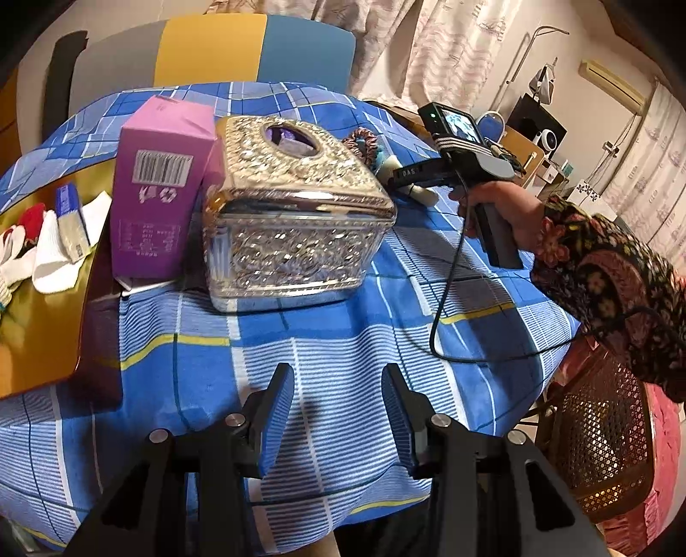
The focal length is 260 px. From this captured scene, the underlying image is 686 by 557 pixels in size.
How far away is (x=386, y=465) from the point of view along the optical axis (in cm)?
14.0

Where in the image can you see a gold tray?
(39,334)

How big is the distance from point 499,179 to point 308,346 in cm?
26.2

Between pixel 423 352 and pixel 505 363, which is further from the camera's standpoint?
pixel 505 363

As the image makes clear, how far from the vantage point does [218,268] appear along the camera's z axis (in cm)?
14.6

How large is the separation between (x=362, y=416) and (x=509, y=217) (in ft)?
0.793

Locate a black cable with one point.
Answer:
(441,303)

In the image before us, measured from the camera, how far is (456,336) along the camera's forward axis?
235 mm

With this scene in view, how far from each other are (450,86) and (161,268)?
5.359 ft

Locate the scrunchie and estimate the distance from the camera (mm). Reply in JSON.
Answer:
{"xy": [362, 143], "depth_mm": 331}

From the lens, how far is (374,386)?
0.175 metres

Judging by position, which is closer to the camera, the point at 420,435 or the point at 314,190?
the point at 420,435

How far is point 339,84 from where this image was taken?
0.807m

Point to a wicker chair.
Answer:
(600, 432)

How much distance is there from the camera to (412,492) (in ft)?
0.494

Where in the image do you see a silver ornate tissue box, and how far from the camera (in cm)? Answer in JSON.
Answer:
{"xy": [292, 214], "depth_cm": 13.5}

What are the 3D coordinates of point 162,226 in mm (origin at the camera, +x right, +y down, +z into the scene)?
(-115, -48, 141)

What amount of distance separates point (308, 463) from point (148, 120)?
223 millimetres

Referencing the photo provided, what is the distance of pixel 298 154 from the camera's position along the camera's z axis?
6.17 inches

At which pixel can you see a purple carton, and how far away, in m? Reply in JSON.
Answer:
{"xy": [158, 193], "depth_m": 0.123}

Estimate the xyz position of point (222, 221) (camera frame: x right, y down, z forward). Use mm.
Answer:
(-59, -40, 123)

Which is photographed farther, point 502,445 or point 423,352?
point 423,352

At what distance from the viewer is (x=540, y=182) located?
5.373 feet
